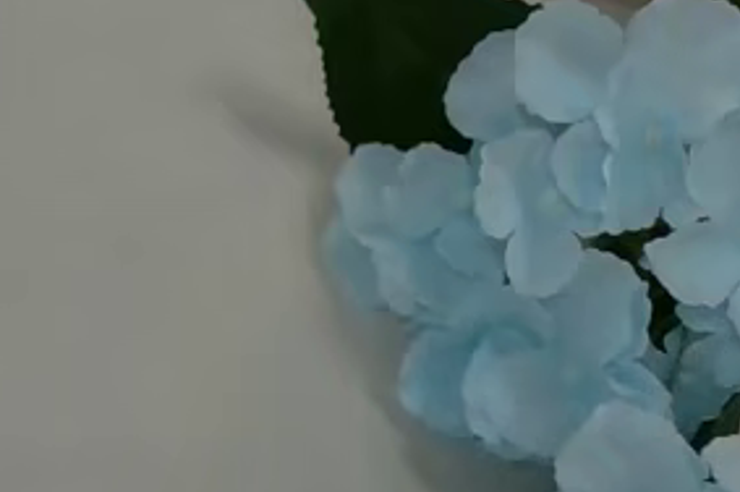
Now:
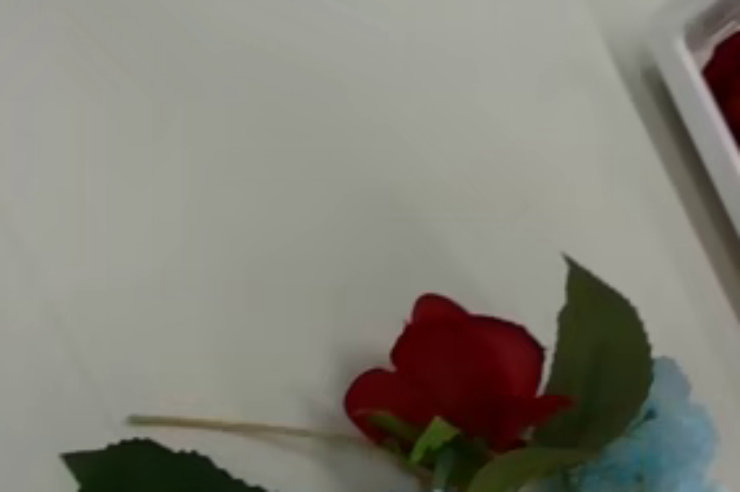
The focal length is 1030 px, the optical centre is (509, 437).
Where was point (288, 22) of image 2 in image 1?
out of view
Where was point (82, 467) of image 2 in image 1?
out of view
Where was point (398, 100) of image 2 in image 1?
out of view
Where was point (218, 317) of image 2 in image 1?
out of view
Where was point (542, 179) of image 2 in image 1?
out of view
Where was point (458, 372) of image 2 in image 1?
out of view
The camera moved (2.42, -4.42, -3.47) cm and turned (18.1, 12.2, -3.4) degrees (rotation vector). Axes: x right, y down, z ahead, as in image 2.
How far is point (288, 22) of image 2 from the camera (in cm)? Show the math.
Same point in image 1: out of view, so can't triangulate
Depth by eye ≈ 48.6 cm
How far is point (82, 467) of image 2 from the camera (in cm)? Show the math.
Same point in image 1: out of view, so can't triangulate
Depth by eye ≈ 32.4 cm
